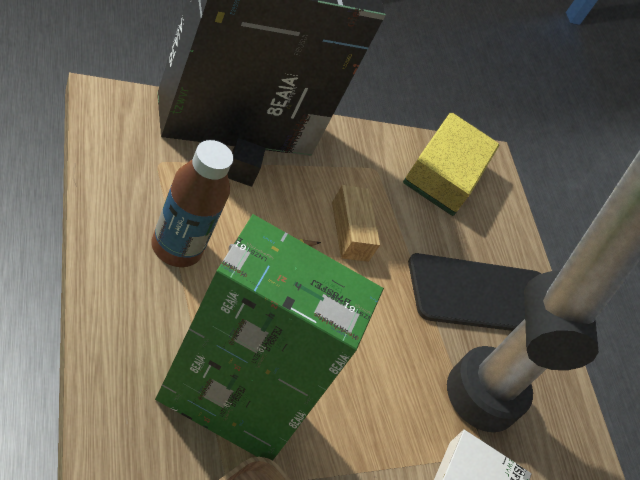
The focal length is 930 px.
[INFO] the block at 355,223 depth: 880 millimeters.
[INFO] camera range to the phone at 469,291: 908 millimeters.
[INFO] measured distance the box at 268,339 to the block at 355,223: 279 millimeters.
[INFO] the box at 268,339 distance to camera: 623 millimeters.
